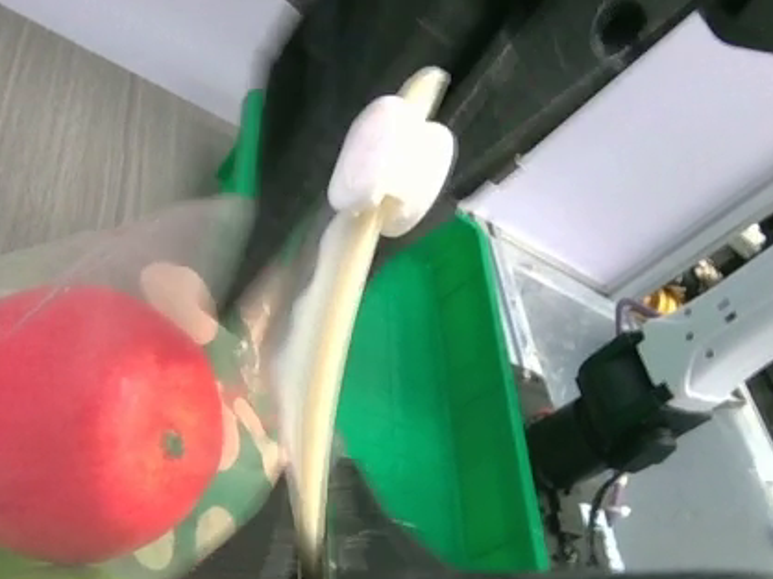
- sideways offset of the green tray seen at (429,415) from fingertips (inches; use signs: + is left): -3.0
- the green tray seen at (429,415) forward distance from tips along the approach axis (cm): 25.7
